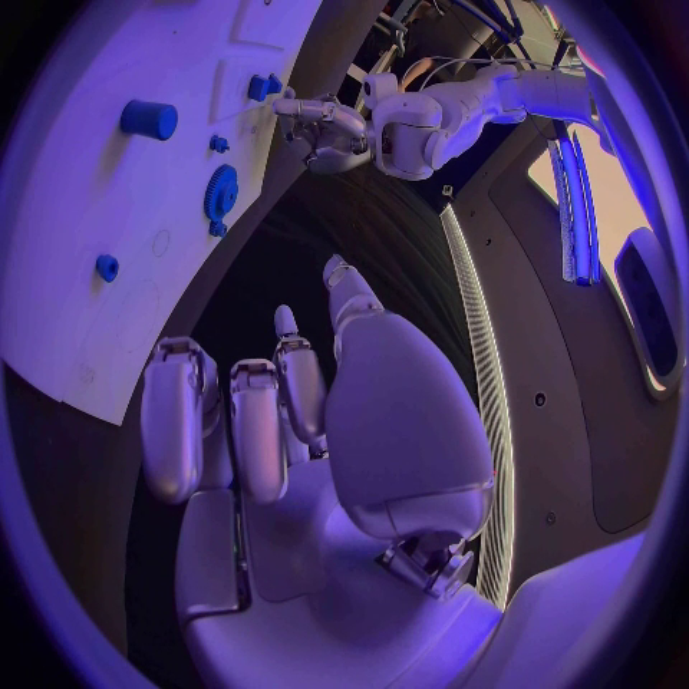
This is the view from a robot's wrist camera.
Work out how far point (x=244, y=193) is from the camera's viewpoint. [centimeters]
27 cm.
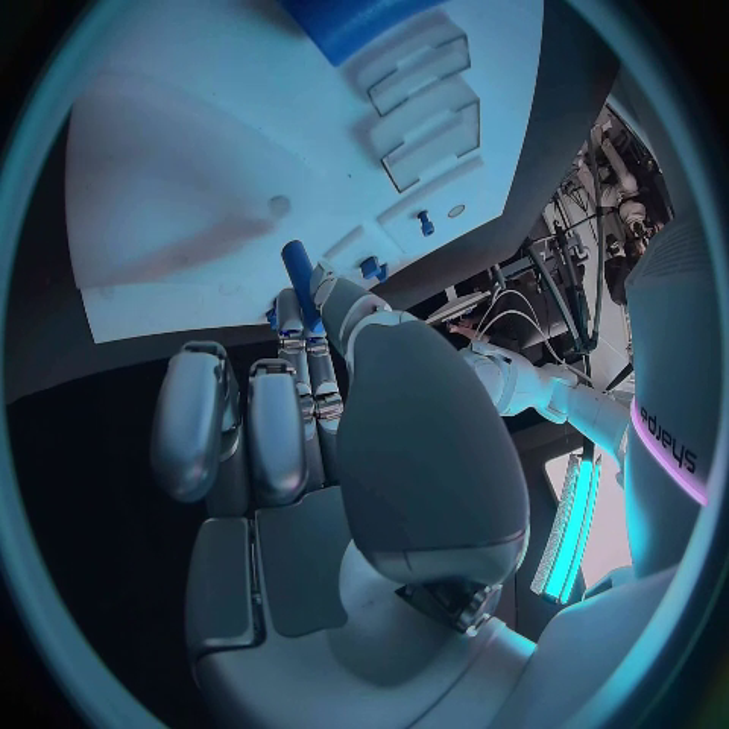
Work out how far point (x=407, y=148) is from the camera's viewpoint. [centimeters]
9 cm.
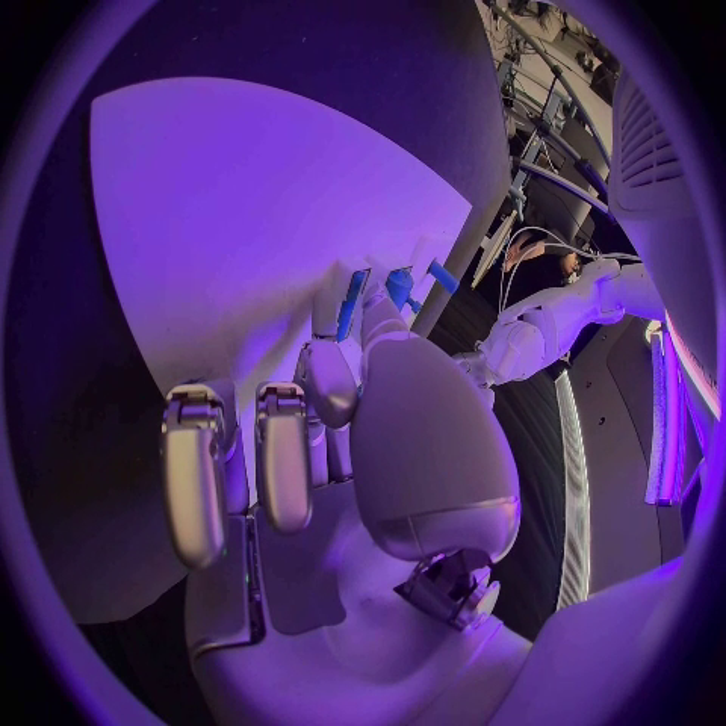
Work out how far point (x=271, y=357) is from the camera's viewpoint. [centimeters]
13 cm.
